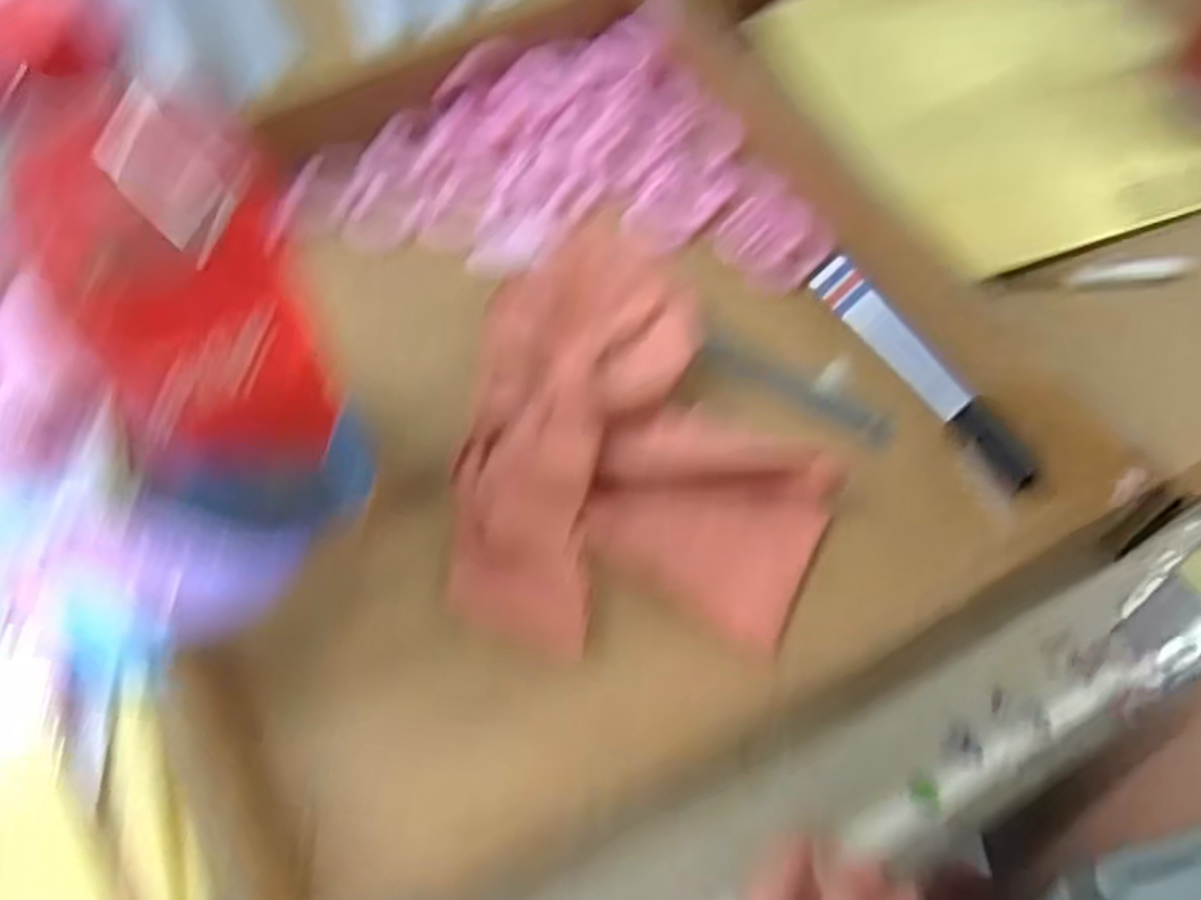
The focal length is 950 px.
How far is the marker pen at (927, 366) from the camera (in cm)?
42.3
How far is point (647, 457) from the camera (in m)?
0.391
